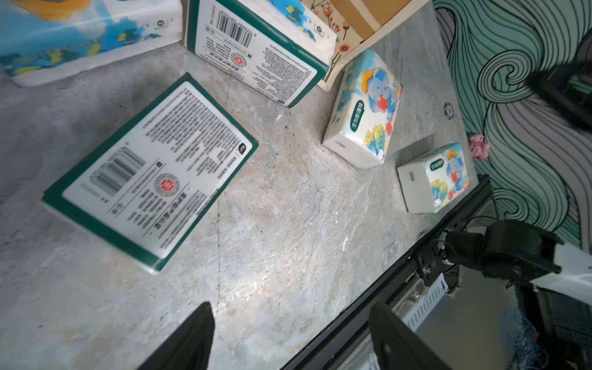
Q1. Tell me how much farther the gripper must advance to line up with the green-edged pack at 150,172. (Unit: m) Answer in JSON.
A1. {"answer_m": 0.089}

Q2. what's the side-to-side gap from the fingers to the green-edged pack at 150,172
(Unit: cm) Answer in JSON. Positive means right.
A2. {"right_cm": -11.1}

